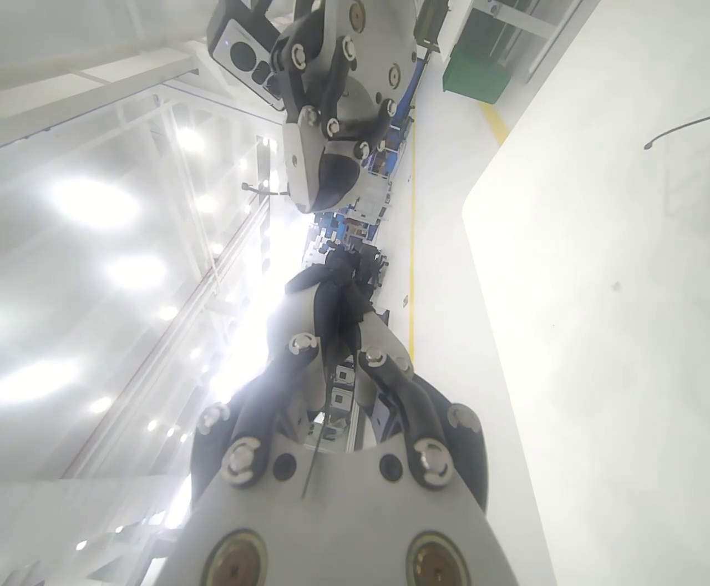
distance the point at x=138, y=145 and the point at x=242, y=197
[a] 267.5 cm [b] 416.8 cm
b
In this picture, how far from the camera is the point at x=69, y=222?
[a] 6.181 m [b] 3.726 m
a
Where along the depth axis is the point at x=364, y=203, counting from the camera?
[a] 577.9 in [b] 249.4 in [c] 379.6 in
b
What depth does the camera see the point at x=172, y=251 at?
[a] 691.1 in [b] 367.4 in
b
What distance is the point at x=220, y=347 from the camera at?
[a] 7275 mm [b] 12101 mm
b
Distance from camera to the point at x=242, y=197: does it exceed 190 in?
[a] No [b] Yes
b
